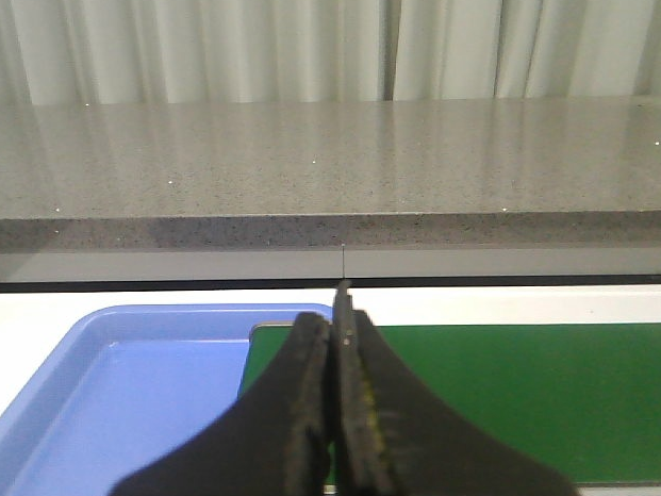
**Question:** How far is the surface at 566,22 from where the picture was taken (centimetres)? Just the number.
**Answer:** 111.1

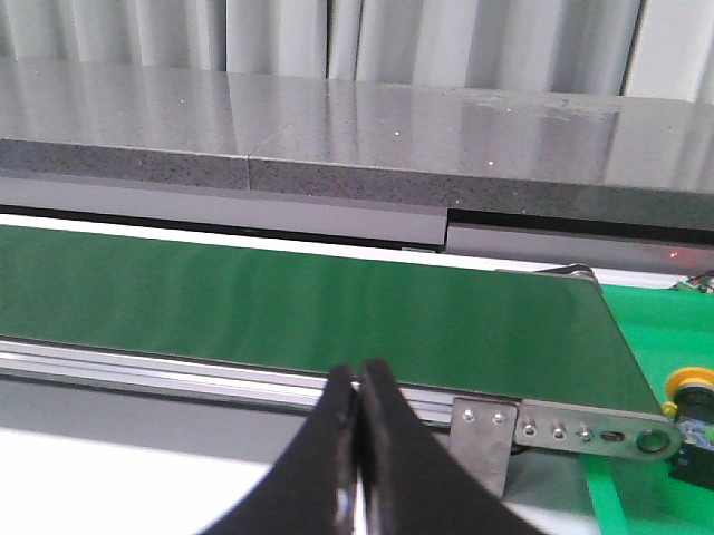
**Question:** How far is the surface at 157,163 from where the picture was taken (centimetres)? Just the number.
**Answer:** 61.3

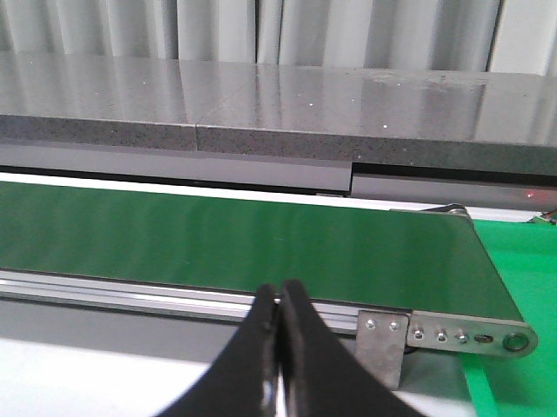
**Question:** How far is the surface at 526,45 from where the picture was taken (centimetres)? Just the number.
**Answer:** 102.3

